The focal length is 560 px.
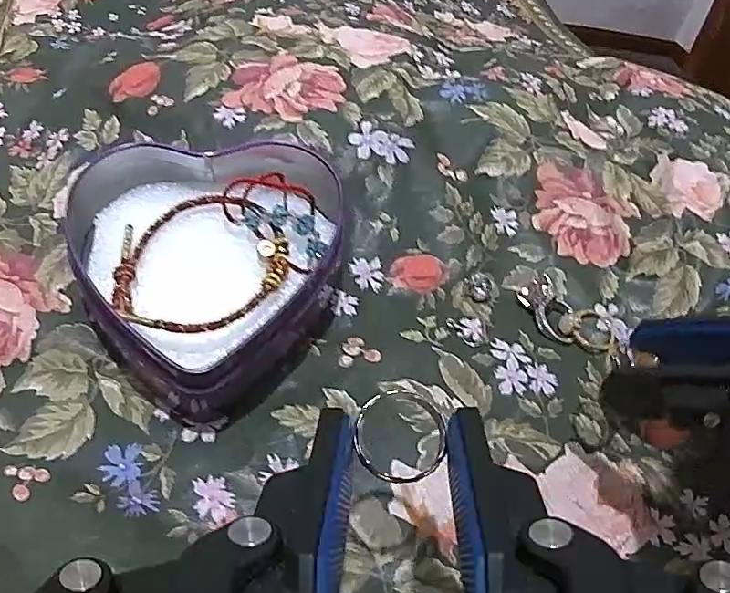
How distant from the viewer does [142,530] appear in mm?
145

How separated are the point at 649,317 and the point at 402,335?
0.385ft

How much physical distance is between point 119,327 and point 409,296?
0.372ft

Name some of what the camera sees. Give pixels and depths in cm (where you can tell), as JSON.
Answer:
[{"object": "thin silver ring", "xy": [400, 435]}, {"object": "floral cloth", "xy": [220, 82], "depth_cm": 25.3}, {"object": "purple heart-shaped tin", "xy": [206, 269], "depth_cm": 18.3}]

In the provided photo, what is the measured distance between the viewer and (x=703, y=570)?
0.063 m

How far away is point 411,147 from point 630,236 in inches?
4.38

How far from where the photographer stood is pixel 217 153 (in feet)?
0.651

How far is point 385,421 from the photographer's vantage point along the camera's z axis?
0.601 feet

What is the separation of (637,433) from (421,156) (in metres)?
0.151

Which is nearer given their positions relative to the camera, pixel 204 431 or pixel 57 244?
pixel 204 431

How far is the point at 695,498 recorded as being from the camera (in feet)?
0.574

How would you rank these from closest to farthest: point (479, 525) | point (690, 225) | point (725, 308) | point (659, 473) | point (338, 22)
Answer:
point (479, 525)
point (659, 473)
point (725, 308)
point (690, 225)
point (338, 22)

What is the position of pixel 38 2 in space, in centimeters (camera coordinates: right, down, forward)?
(-31.1, -27.1, 40.7)

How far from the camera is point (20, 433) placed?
158 millimetres

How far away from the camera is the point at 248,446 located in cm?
17.0

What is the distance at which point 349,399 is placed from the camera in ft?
0.605

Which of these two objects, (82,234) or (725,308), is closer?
(82,234)

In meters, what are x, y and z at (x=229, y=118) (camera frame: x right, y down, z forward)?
(-0.062, -0.080, 0.240)
